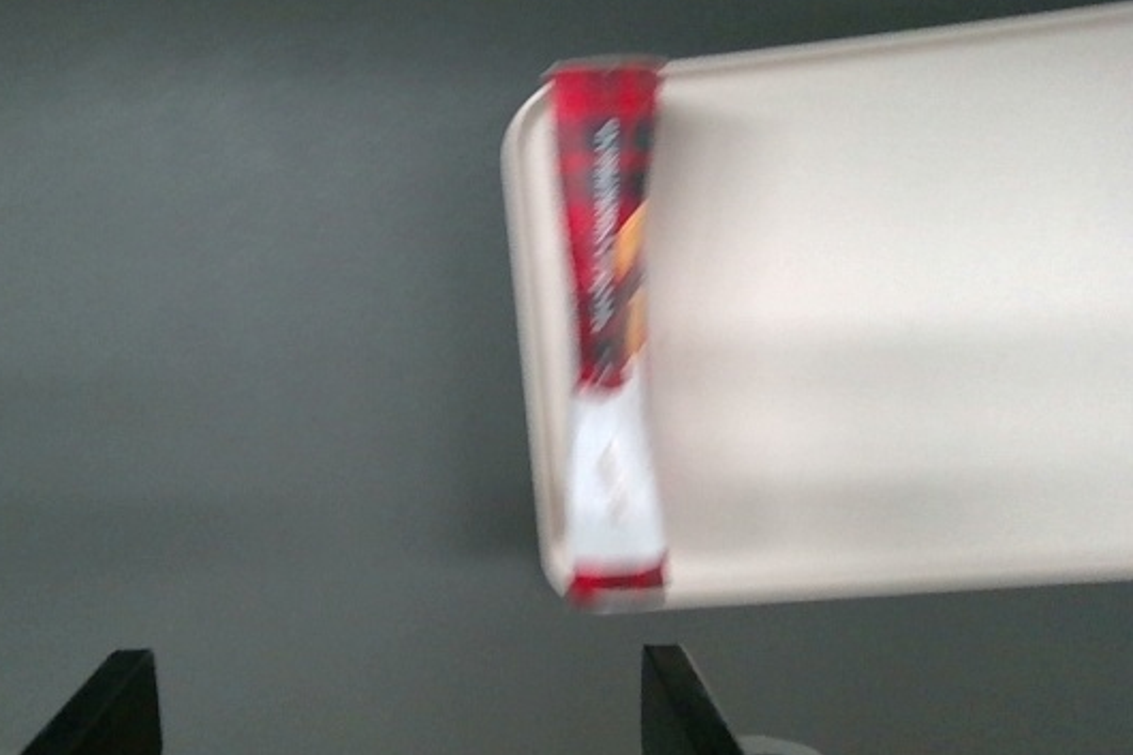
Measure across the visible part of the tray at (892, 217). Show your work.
Actual size: about 27.1 cm
Opposite edges: (870, 39), (870, 593)
Size in pixels = 593 - 39 = 554 px
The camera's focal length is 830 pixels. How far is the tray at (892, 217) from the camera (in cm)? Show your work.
Depth = focal length * actual size / size in pixels = 830 * 27.1 / 554 = 40.6 cm
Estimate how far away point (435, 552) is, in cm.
45.0
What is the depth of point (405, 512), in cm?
44.6
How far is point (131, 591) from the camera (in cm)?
47.4
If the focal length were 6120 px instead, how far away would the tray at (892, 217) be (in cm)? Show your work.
Depth = focal length * actual size / size in pixels = 6120 * 27.1 / 554 = 299.4 cm
